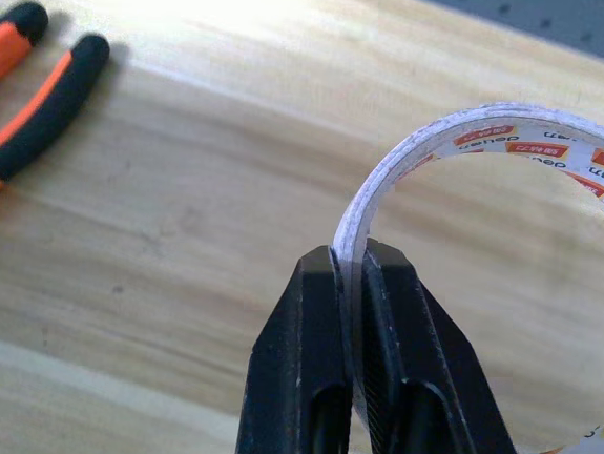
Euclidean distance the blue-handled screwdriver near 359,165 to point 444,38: Can't see any blue-handled screwdriver.
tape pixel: 522,277
